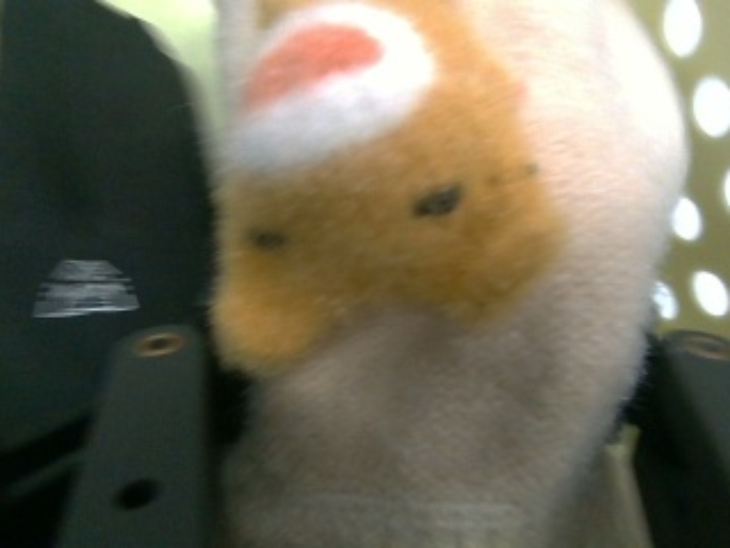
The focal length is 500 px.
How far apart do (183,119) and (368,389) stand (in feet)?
0.346

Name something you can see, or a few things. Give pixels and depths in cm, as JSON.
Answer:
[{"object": "soft orange-and-white plush toy", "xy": [436, 263], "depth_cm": 6.7}]

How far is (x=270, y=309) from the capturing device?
0.232 feet

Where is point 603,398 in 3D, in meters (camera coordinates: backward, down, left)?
(-0.070, 0.018, -0.034)

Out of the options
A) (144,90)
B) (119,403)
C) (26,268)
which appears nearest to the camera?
(119,403)

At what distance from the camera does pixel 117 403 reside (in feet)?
0.213

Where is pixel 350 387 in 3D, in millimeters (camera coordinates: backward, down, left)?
(-70, 16, 2)

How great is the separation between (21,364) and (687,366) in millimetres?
120

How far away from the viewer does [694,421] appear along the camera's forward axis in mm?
62

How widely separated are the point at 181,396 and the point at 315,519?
0.086 feet

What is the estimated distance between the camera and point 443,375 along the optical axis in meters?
0.070

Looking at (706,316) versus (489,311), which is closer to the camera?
(489,311)

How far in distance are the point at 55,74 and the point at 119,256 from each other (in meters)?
0.050

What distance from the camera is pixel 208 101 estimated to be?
0.147 meters

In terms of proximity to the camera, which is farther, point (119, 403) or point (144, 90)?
point (144, 90)

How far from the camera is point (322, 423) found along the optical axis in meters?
0.070

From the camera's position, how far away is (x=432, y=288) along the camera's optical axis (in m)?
0.068

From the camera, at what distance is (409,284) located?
6.8cm
